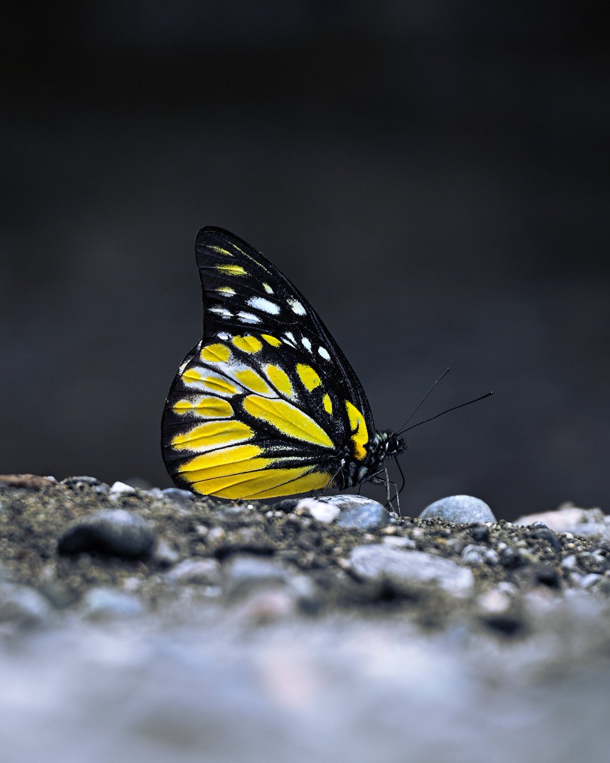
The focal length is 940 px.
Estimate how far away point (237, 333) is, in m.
0.169
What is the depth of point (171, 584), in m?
0.108
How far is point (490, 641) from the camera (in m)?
0.102
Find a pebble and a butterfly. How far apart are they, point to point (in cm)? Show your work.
Pebble: pixel (410, 568), depth: about 11.5 cm
Butterfly: pixel (264, 389), depth: about 16.8 cm
Difference across the image: about 2.9 cm
Depth difference = 16.8 - 11.5 = 5.3 cm
Total distance = sqrt(difference across the image^2 + depth difference^2) = sqrt(2.9^2 + 5.3^2) = 6.0 cm
